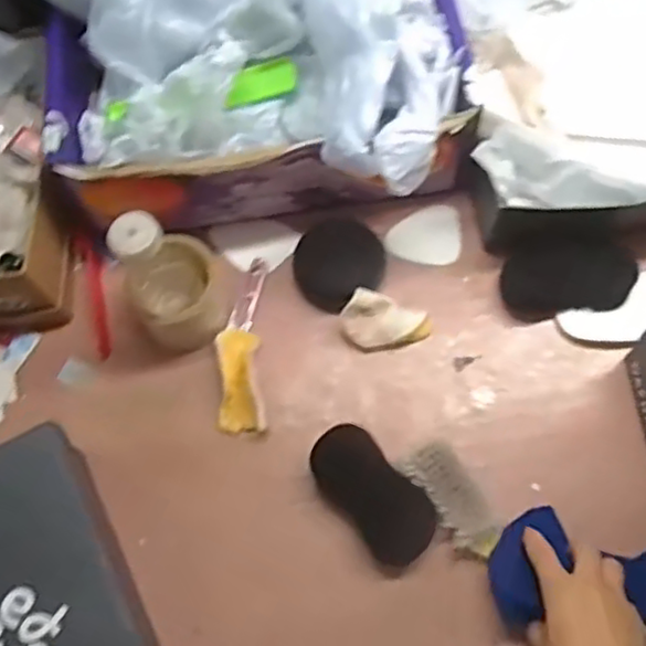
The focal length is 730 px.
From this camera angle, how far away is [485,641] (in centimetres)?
62.9

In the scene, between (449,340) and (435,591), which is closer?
(435,591)

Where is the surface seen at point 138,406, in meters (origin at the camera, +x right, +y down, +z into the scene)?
(-0.179, 0.079, 0.727)

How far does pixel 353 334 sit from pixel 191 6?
1.158 feet

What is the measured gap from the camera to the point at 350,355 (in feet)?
2.388

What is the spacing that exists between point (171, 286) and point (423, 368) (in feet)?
0.848

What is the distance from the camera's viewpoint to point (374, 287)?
746mm

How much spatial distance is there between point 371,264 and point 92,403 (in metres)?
0.310

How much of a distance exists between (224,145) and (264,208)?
0.355ft

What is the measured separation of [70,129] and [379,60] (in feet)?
1.016

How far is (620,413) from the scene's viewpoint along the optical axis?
68.5 cm

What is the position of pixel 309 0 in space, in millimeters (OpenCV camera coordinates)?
(-12, -293, 640)

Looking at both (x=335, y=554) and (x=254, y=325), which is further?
(x=254, y=325)

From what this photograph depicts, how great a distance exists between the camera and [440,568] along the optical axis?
649 mm

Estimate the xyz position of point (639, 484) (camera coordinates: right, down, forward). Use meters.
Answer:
(0.284, 0.142, 0.659)

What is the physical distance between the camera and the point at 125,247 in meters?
0.592

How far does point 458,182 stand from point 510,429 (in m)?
0.269

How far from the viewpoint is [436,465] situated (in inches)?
25.87

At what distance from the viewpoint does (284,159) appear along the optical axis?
66.7 cm

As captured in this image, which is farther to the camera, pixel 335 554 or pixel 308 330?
pixel 308 330

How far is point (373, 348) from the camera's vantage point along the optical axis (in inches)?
28.23
